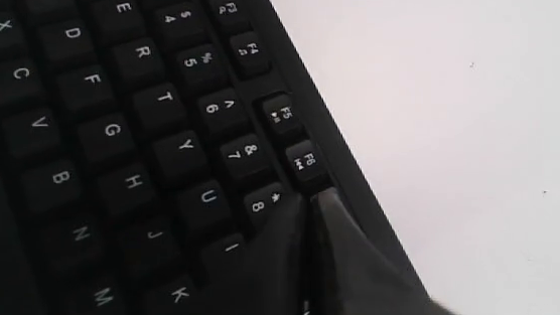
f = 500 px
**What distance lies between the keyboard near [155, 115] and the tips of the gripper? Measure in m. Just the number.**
0.078

